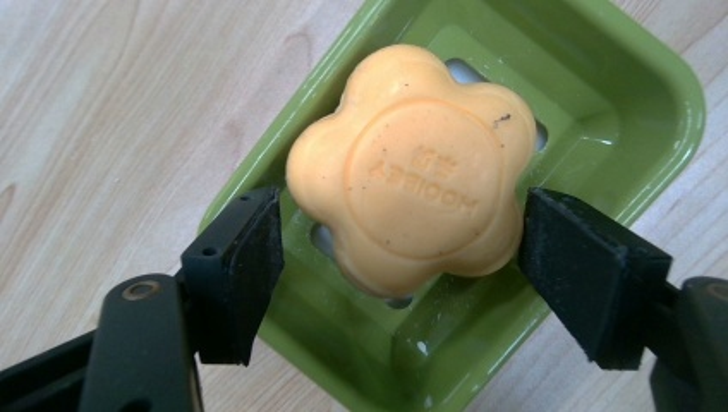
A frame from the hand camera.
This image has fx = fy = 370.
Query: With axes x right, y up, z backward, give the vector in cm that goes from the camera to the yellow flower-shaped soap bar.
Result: (0.9, 0.8, -7.3)
